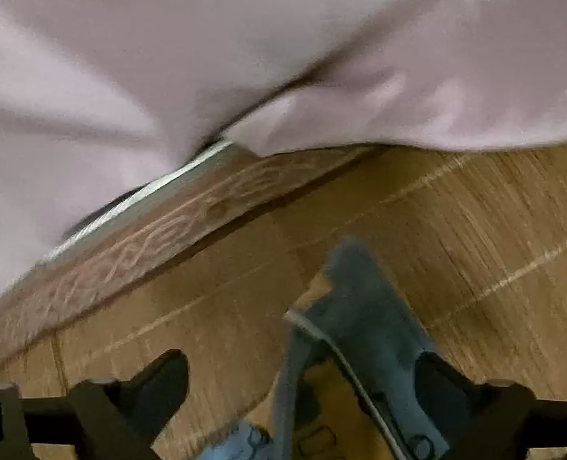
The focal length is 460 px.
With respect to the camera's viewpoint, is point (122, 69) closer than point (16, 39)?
No

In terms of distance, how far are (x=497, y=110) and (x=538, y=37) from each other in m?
0.04

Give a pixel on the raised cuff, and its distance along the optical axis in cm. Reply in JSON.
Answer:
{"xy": [351, 312], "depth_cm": 17.7}

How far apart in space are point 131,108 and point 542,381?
238mm

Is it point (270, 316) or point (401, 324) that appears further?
point (270, 316)

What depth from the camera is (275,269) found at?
8.46 inches

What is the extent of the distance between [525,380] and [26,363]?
268 millimetres

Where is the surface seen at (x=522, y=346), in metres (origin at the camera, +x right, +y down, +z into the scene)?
(0.095, 0.046, 0.165)

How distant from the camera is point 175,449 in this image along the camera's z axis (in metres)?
0.20

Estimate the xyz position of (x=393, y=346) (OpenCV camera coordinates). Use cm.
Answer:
(4.2, 4.4, 17.0)

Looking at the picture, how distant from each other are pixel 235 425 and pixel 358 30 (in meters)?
0.18

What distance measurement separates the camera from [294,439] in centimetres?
16.8

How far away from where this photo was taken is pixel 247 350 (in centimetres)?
20.4

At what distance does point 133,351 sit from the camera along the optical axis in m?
0.22

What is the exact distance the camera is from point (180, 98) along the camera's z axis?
237mm

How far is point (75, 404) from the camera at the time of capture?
8.3cm

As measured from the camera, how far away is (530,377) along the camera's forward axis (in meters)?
0.16

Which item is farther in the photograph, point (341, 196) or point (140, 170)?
point (140, 170)
